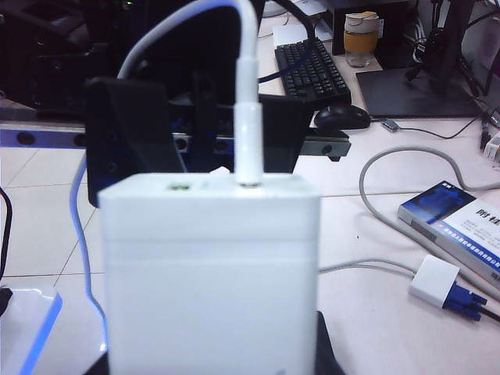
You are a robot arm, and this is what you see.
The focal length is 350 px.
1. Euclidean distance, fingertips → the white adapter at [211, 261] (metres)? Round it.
Approximately 0.03 metres.
